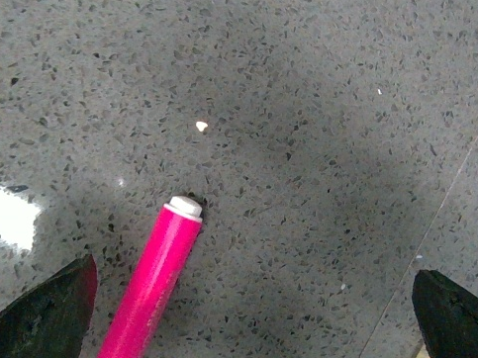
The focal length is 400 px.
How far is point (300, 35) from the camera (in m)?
0.152
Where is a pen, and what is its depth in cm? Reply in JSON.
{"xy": [143, 317], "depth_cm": 13.1}
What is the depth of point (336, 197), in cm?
15.7
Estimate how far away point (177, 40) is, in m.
0.140
